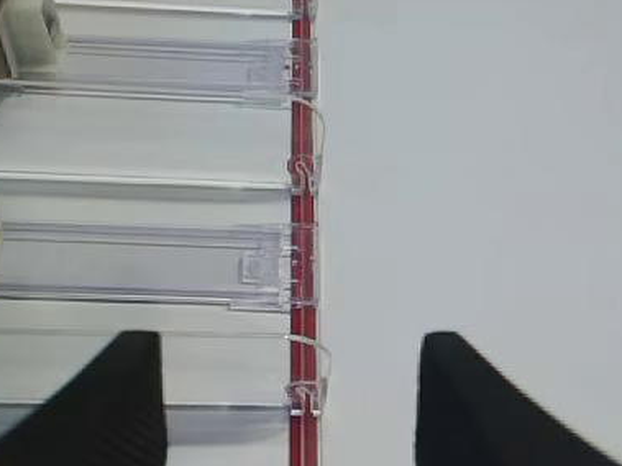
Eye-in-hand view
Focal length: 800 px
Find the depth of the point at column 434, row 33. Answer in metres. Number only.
0.43
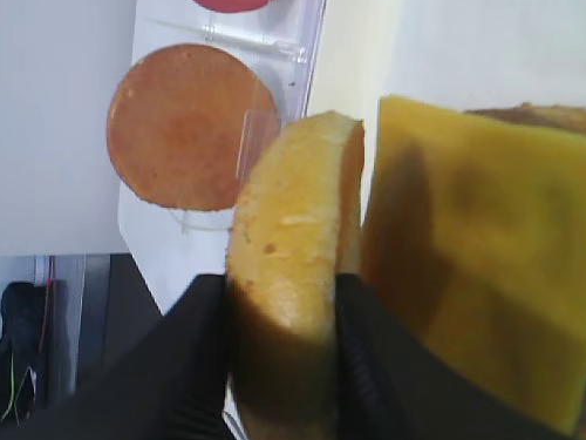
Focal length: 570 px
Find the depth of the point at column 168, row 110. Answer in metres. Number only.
0.31
